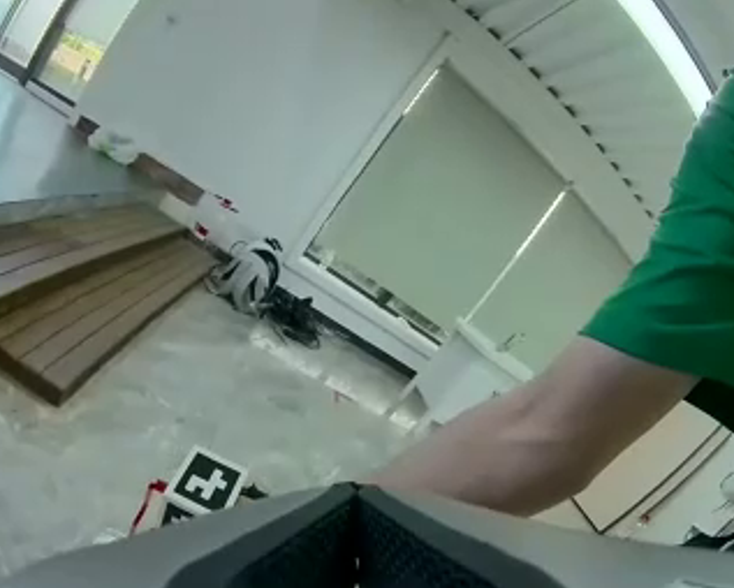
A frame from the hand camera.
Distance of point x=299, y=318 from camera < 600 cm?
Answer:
Yes.
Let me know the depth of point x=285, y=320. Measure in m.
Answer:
The camera is 2.524 m from point x=285, y=320.
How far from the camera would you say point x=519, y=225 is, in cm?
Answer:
Point x=519, y=225 sits about 330.9 cm away.
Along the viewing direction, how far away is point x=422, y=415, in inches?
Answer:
103.7 in from the camera.
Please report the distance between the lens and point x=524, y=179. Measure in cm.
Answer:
Looks like 317.5 cm.
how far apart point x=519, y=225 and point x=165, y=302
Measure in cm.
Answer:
About 311.4 cm, straight-line.
